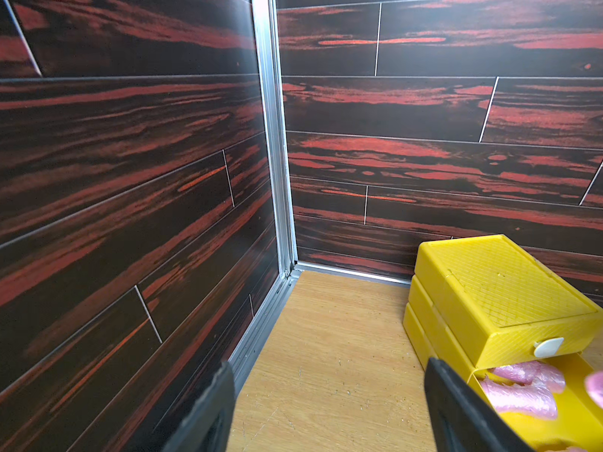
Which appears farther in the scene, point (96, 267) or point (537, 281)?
point (537, 281)

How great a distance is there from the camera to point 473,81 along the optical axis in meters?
0.449

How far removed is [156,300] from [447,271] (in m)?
0.453

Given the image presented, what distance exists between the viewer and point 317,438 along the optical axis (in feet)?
1.366

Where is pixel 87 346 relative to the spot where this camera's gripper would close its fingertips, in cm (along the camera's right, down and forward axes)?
(-25.0, 7.6, 21.7)

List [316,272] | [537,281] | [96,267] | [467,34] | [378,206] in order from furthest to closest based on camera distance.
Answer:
[316,272]
[378,206]
[467,34]
[537,281]
[96,267]

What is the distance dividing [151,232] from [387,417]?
0.474 m

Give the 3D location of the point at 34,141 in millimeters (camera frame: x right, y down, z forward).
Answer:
(-234, -70, 249)

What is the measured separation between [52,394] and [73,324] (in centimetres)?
6.6

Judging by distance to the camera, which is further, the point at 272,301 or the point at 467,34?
the point at 272,301

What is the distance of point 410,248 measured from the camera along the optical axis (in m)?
0.651

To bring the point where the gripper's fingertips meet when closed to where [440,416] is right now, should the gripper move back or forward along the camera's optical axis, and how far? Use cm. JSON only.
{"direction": "back", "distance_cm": 1.9}

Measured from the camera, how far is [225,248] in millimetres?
528

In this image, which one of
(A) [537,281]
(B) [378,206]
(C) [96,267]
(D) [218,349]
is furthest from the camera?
(B) [378,206]

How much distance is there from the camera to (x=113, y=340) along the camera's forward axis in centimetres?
33.9

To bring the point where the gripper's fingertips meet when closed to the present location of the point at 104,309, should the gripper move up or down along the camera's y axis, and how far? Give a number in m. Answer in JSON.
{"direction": "down", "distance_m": 0.041}

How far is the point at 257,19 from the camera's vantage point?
0.516 meters

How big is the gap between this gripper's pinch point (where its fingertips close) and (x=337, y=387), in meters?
0.460

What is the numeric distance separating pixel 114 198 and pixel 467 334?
492mm

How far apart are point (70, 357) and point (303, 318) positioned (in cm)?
42.2

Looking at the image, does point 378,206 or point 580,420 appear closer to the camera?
point 580,420

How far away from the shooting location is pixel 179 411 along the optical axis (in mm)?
74

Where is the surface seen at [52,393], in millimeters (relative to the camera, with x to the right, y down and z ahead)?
(-254, 162, 286)

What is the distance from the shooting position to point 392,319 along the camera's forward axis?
1.959 feet

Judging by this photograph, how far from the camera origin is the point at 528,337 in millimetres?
307

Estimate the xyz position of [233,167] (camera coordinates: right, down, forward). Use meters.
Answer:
(-0.131, -0.107, 0.518)

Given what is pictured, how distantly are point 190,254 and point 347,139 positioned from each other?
1.304 feet
